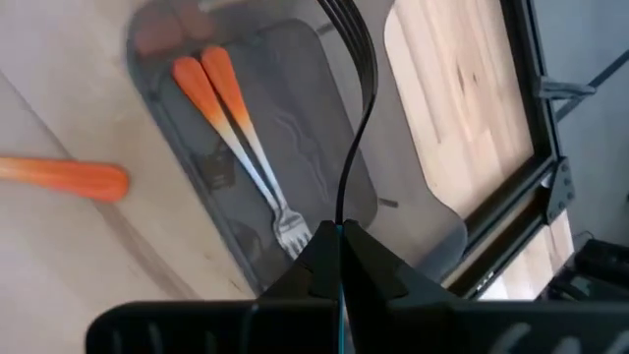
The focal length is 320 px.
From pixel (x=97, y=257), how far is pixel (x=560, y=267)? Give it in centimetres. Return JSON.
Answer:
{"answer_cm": 54.1}
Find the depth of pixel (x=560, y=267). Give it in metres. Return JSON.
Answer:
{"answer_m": 0.439}
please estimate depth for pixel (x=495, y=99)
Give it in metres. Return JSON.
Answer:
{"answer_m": 0.340}
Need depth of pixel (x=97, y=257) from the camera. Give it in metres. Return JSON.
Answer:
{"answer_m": 0.190}
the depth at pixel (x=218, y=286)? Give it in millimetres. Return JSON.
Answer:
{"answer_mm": 227}
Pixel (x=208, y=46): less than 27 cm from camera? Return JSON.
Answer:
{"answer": true}
